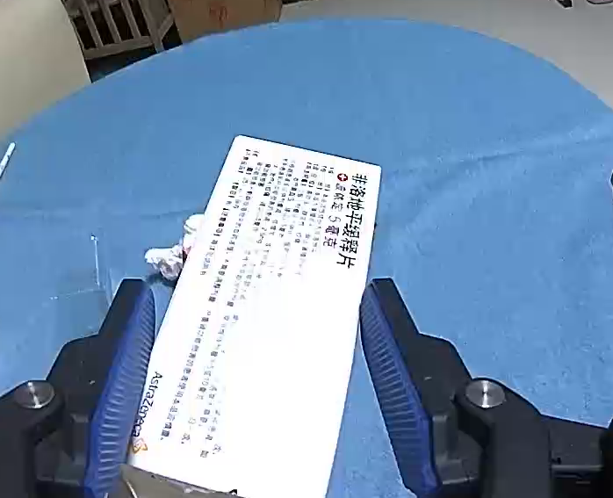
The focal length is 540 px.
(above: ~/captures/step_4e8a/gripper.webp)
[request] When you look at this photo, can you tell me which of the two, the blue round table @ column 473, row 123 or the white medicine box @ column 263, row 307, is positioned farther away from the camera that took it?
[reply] blue round table
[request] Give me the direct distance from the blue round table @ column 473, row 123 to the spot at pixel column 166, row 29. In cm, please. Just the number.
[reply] 207.0
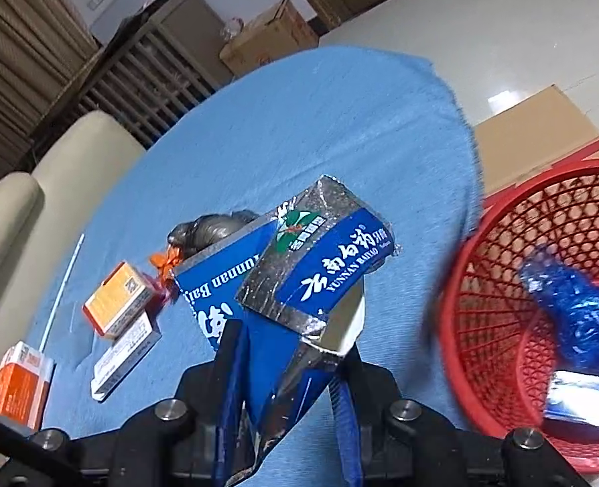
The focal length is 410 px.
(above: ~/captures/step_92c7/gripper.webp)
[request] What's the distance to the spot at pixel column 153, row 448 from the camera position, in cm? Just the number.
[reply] 6.5
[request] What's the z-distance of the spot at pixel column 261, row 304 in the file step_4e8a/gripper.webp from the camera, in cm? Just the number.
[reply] 13.6
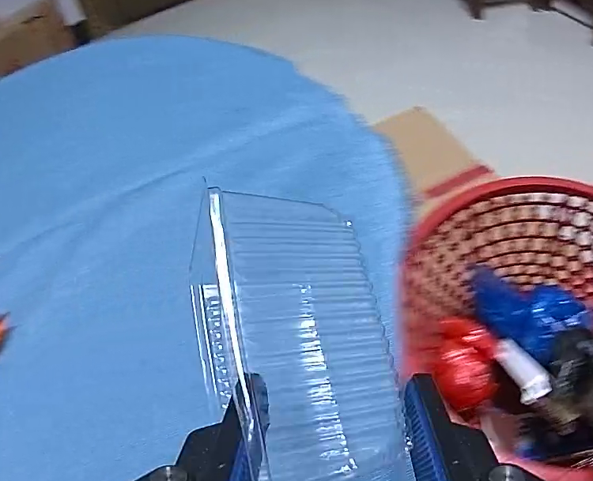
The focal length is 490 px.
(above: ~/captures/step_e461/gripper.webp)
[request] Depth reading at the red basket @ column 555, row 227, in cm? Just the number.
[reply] 37.5
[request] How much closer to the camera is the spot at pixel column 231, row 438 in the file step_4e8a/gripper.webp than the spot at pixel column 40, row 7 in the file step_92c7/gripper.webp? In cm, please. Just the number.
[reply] 223.7
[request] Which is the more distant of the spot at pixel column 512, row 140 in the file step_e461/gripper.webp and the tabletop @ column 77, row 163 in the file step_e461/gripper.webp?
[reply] spot at pixel column 512, row 140 in the file step_e461/gripper.webp
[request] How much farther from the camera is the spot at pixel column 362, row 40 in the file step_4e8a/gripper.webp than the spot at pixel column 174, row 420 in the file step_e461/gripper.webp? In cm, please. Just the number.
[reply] 50.0
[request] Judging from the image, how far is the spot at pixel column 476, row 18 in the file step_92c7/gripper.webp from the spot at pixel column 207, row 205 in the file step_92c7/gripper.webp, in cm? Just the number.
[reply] 170.7
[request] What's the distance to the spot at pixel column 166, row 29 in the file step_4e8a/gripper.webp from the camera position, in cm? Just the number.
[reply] 224.0
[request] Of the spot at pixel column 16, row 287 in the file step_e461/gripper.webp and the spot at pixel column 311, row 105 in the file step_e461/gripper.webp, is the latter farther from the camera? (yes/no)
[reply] Yes.
